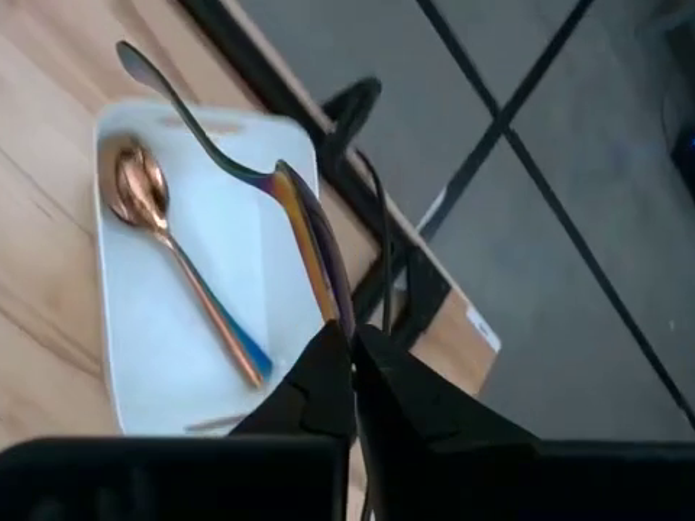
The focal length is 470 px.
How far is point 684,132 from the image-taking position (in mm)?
3039

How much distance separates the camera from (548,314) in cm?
208.1

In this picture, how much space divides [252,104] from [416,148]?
1.396m

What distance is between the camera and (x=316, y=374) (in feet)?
0.252

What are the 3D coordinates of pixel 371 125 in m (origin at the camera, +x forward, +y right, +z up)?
(1.605, 0.077, 0.458)

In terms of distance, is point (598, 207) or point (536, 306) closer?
point (536, 306)

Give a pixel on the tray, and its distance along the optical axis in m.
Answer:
[158,355], 0.326 m

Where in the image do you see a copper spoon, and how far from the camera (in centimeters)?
(158, 233), 31.8 centimeters

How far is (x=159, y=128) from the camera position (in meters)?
0.291

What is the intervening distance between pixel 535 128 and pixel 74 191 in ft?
7.161

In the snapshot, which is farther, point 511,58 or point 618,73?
point 618,73

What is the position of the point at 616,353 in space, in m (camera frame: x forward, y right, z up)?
(2.376, 1.296, -0.454)

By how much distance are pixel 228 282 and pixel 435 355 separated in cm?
23.5

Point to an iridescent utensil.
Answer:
(307, 239)

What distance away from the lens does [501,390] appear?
186.6 cm

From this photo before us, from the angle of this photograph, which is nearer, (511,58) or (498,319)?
(498,319)

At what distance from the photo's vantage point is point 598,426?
2235 mm

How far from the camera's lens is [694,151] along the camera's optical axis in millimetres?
2881

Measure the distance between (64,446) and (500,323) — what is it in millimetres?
1979

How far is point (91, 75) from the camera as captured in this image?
12.47 inches
